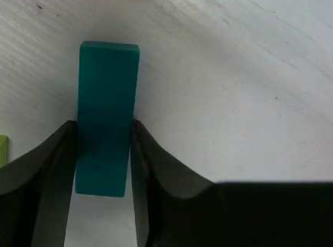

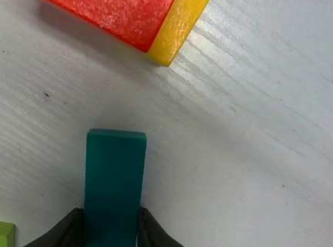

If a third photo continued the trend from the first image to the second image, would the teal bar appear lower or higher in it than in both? lower
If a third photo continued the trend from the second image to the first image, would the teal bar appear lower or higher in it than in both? higher
